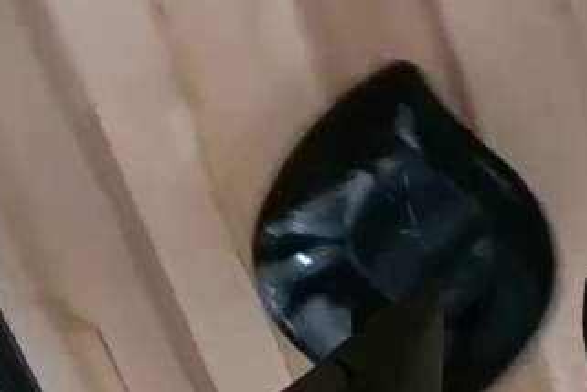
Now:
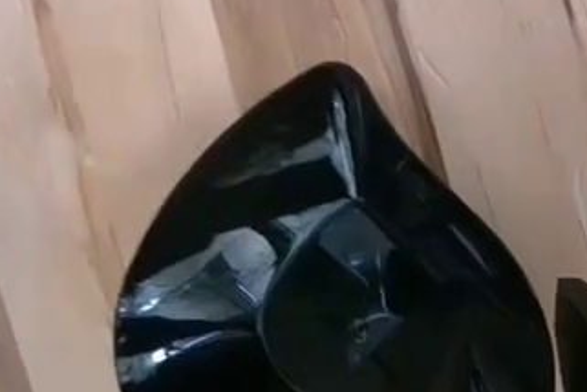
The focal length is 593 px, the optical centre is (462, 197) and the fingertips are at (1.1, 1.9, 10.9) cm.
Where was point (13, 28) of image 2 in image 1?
[139, 30]
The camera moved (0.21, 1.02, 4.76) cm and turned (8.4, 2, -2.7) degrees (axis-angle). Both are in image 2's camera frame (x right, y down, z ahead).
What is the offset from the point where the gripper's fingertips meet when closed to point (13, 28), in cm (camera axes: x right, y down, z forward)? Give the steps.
In image 1: (139, 30)
Lens distortion: small
Corrected for the turn = (139, 30) rotated by (-8.4, -2, 2.7) degrees = (129, 103)
Disparity in x = 129 - 13 = 116 px
Pixels from centre = 129 - 462 = -333 px
Depth = (focal length * move right - pixels from centre * move ahead) / disparity = (593 * 0.21 - (-333) * 4.76) / 116 = (124.53 - (-1585.08)) / 116 = 1709.61 / 116 = 14.7 cm
Right of the camera ≈ -11.3 cm
Down from the camera ≈ -4.3 cm
Offset = (right, down, depth) - fingertips = (-11.3, -4.3, 14.7) - (1.1, 1.9, 10.9) = (-12.4, -6.2, 3.8) cm
Would closing now pinch that exact spot? no
